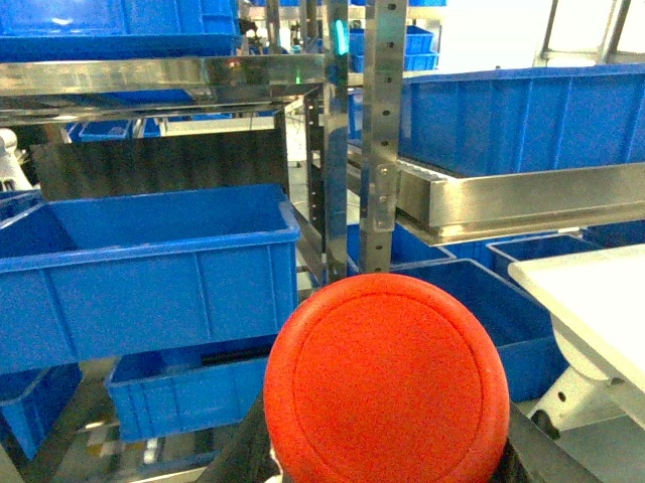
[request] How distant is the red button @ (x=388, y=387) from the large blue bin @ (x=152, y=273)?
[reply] 0.518 m
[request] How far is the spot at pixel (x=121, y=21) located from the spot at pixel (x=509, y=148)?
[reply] 0.535 m
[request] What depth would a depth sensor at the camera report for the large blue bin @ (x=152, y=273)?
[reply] 0.525 m
